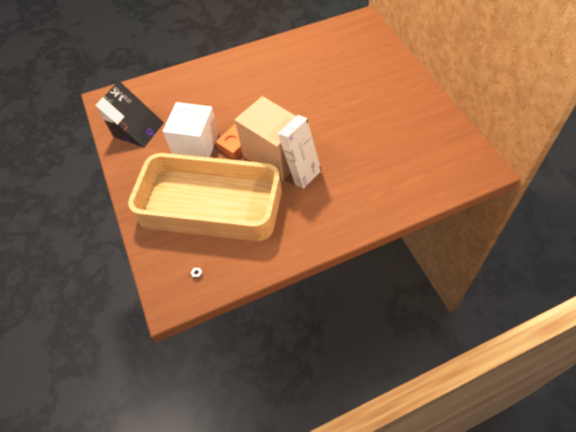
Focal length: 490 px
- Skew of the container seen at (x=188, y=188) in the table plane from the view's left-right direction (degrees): 10 degrees
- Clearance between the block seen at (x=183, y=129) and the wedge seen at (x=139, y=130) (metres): 0.05 metres
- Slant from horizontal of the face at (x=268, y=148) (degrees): 90 degrees
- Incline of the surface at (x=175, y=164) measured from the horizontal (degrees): 90 degrees
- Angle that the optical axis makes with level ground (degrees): 57 degrees
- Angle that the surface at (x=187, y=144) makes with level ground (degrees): 90 degrees
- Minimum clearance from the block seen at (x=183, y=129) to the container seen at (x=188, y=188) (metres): 0.03 metres
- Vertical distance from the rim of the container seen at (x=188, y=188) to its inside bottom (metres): 0.05 metres
